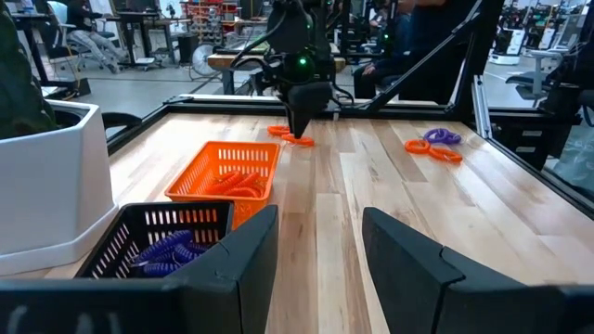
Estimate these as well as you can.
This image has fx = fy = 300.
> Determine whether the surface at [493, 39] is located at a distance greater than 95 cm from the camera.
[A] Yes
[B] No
[B]
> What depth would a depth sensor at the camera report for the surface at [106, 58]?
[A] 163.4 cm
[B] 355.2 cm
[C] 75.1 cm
[B]
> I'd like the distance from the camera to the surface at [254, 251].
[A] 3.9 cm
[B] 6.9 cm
[B]
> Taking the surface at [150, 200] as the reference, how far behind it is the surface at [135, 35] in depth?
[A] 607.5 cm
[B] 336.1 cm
[B]
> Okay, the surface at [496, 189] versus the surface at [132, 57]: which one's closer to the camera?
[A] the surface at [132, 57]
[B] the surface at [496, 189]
[B]
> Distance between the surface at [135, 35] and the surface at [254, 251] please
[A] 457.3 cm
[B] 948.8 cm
[A]
